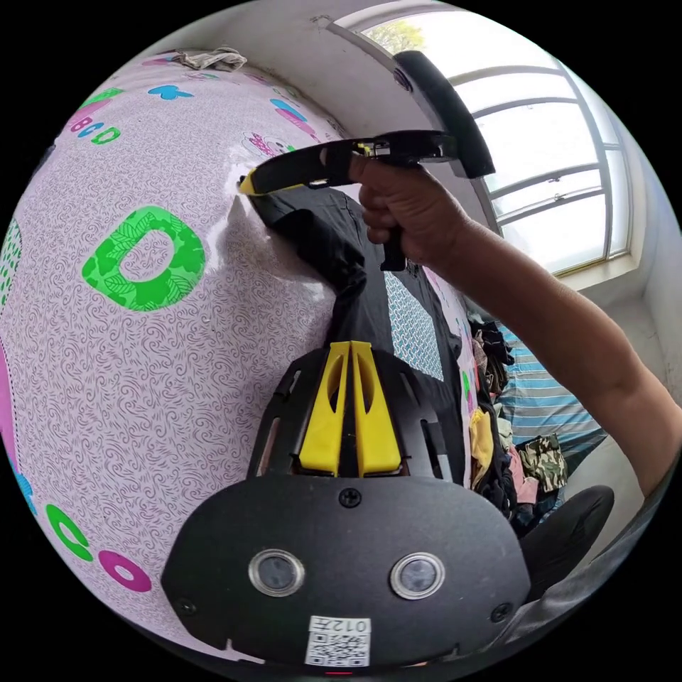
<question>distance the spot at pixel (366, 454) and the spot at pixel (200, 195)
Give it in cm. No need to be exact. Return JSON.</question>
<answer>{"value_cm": 26}</answer>
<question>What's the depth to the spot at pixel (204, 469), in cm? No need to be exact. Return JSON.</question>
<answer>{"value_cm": 10}</answer>
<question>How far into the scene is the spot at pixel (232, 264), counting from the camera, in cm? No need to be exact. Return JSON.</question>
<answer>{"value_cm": 16}</answer>
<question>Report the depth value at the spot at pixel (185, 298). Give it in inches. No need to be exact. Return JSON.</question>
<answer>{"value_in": 5}</answer>
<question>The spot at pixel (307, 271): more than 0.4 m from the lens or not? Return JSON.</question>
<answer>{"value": false}</answer>
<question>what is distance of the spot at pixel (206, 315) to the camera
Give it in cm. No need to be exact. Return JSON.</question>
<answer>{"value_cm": 13}</answer>
